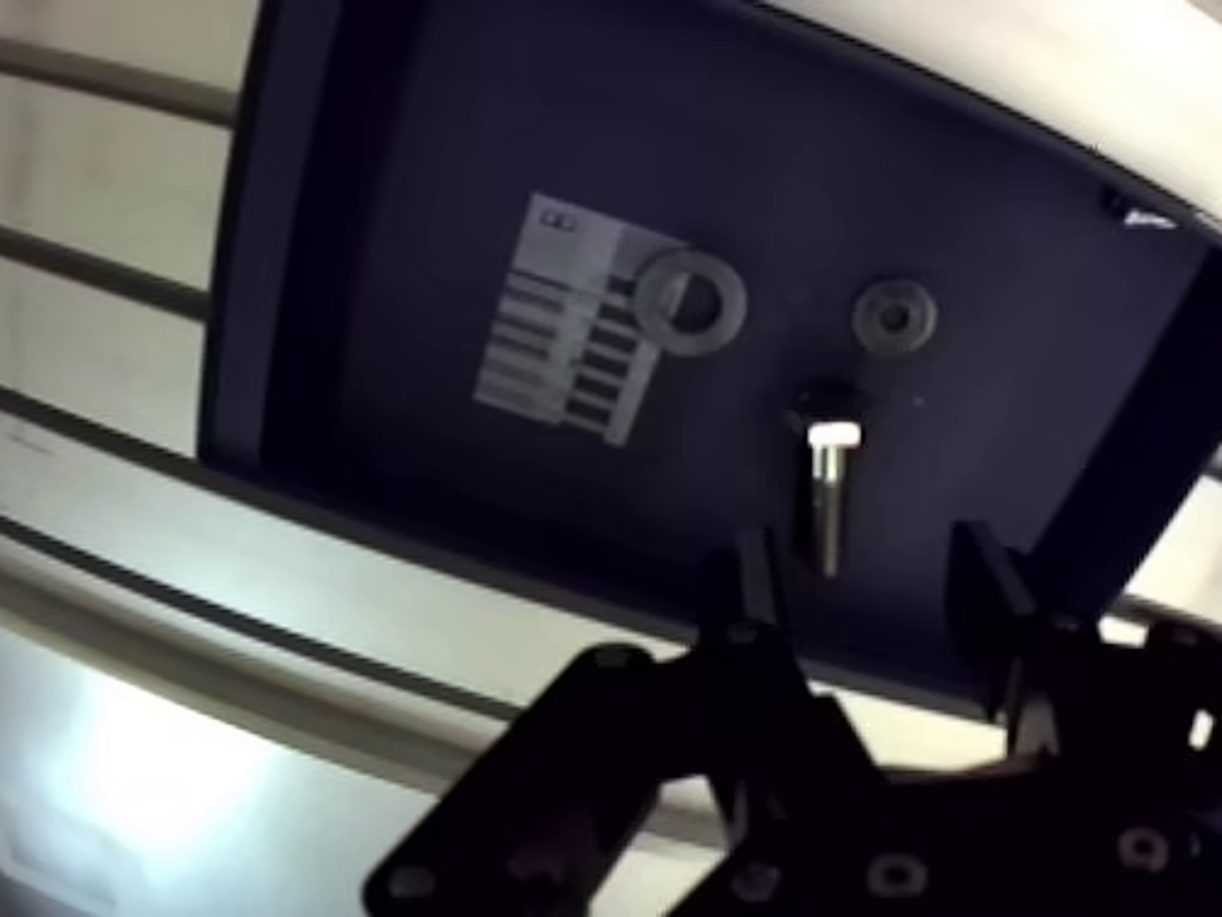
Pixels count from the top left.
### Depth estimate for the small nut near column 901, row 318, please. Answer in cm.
Maybe 19.5 cm.

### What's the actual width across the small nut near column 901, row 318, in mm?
Probably around 18 mm.

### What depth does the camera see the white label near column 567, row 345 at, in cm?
Estimated at 19.9 cm.

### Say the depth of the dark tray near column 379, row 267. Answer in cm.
About 19.0 cm from the camera.

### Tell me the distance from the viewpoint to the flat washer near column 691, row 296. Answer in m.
That's 0.192 m.

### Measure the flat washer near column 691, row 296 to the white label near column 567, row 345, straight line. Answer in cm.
Approximately 2.9 cm.

